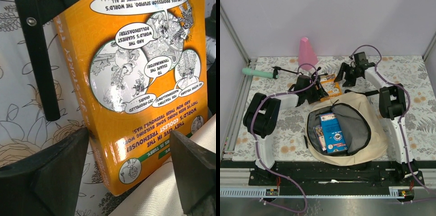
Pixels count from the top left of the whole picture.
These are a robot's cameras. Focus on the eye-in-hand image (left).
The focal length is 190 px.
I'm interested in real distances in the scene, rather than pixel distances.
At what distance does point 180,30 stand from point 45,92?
0.390 ft

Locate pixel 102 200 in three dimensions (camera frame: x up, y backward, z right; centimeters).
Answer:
(-8.6, -17.8, -0.4)

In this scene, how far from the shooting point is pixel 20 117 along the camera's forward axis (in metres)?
0.13

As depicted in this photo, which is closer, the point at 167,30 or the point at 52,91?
the point at 52,91

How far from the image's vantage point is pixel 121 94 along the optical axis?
0.14 meters

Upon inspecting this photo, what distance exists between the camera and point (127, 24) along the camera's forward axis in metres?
0.13

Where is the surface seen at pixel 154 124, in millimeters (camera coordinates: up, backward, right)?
(-14, -162, 40)

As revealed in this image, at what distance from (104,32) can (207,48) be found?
0.509 ft

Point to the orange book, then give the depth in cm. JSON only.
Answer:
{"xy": [137, 90], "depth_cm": 14.6}

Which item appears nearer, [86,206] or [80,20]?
[80,20]

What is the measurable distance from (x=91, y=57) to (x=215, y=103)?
17.4 cm

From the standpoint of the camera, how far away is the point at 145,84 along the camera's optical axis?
14.9 centimetres

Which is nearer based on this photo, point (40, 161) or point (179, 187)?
point (40, 161)

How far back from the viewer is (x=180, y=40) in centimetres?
16.0

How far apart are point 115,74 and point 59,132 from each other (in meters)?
0.06

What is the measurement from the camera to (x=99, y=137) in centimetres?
13.9

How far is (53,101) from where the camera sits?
13.0cm

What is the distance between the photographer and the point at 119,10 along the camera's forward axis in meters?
0.13
